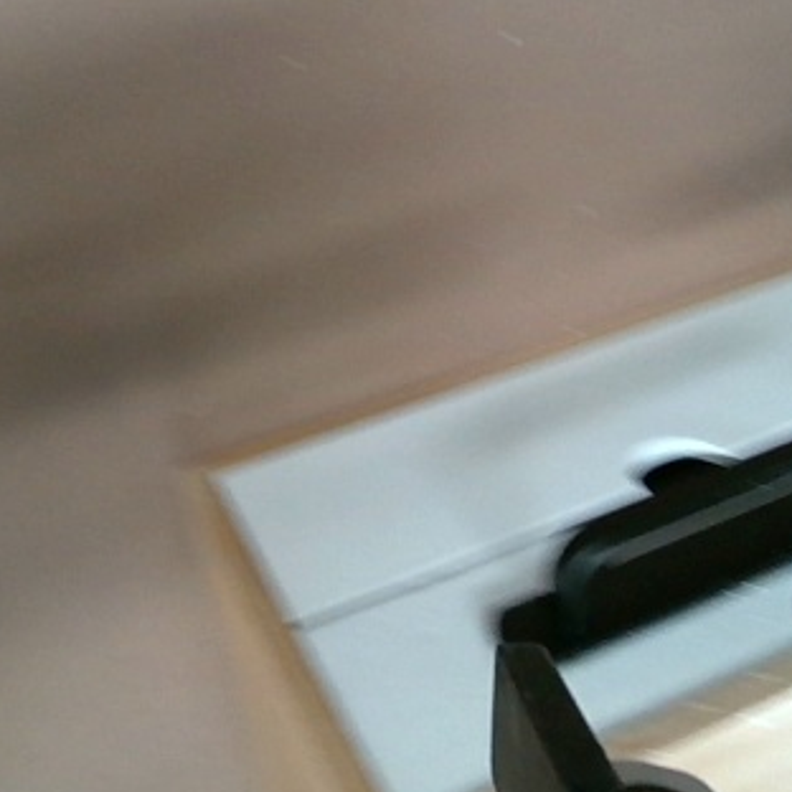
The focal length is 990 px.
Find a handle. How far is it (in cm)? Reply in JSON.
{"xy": [767, 503], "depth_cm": 32.3}
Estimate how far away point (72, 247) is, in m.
0.378
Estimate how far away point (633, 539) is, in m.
0.307
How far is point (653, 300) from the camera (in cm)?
49.4
